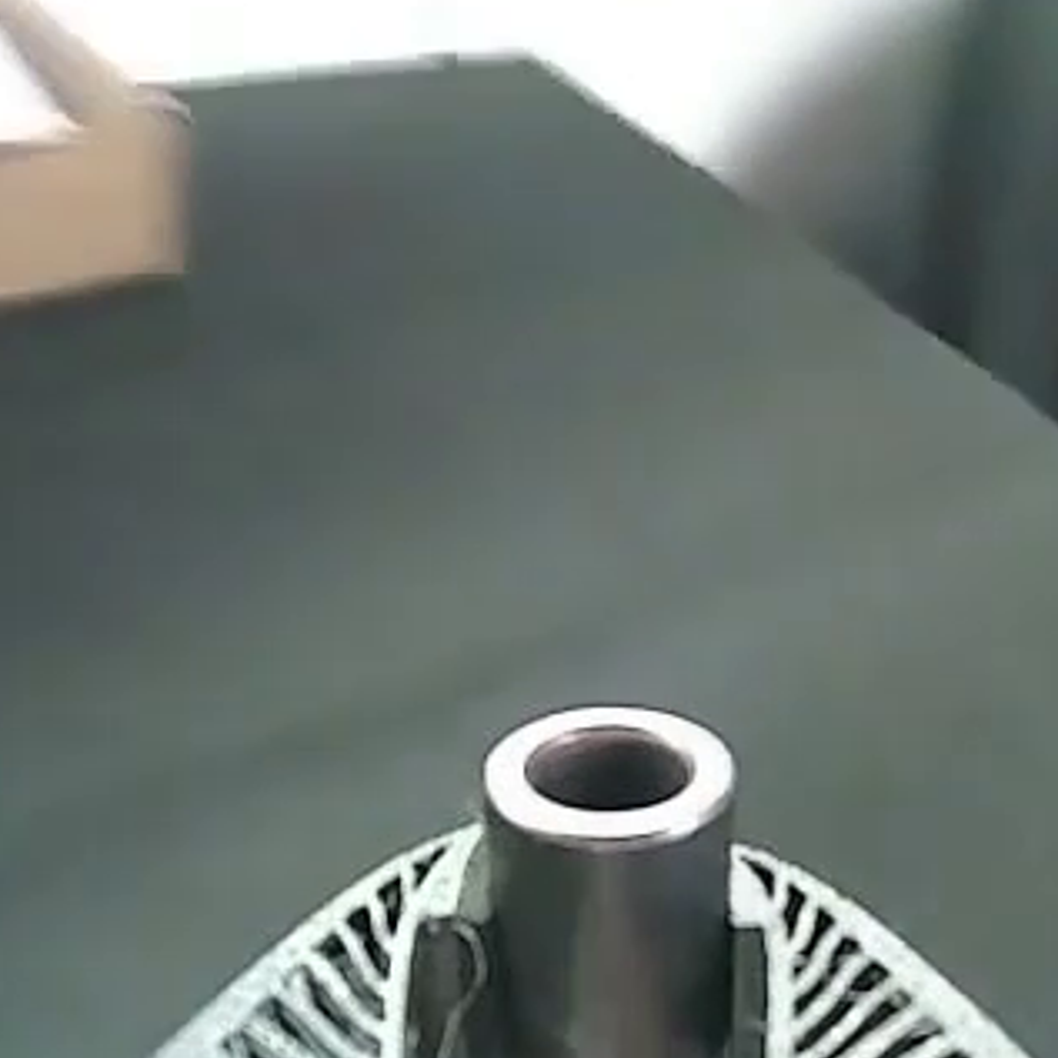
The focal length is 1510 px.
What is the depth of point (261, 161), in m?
0.586
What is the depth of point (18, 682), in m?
0.366
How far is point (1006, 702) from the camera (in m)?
0.445
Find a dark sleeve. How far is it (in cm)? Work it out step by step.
Location: (609, 999)
Endpoints: (490, 954), (733, 957)
Apparent size = sqrt((733 - 490)**2 + (957 - 954)**2) = 243 px
True size ~ 2.0 cm
Depth = focal length * true size / apparent size = 1510 * 2.0 / 243 = 12.4 cm
